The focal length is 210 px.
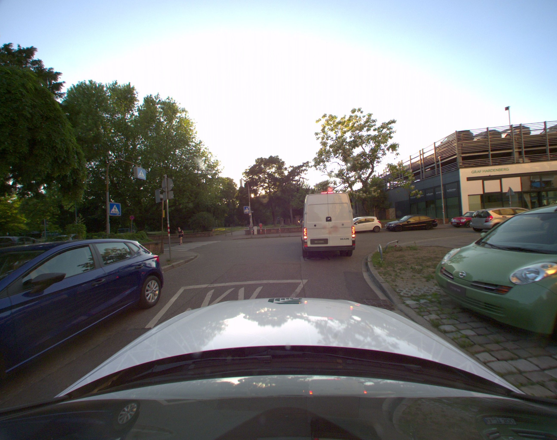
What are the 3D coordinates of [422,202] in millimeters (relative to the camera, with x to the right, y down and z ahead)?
(21471, -2461, 32024)

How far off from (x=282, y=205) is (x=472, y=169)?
26.9 meters

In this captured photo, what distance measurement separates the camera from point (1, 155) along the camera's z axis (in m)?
4.87

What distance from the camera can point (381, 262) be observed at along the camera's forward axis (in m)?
6.39

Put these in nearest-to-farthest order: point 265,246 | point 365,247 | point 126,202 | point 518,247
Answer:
point 518,247 → point 365,247 → point 265,246 → point 126,202

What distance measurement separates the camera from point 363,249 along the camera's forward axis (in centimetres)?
1031

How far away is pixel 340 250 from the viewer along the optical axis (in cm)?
886

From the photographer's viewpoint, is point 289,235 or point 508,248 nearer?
point 508,248

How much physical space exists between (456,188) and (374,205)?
1148cm

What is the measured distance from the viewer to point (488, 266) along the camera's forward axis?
281 cm

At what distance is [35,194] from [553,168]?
135ft

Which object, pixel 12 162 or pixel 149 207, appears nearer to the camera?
pixel 12 162

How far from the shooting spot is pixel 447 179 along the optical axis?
23637 mm

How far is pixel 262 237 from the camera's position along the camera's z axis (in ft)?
69.7

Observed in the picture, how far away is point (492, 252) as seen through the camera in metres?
3.08

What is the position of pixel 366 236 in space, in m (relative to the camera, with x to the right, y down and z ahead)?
(6.52, 1.33, 16.12)

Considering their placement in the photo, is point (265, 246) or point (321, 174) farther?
point (321, 174)

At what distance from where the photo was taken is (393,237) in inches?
563

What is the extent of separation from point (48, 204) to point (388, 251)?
42.8m

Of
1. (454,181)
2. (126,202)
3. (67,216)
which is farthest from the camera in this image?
(67,216)

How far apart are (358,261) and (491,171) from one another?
79.3 ft

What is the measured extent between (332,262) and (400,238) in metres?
8.26

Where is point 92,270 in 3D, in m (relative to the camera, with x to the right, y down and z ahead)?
(-2.68, 0.72, 2.94)
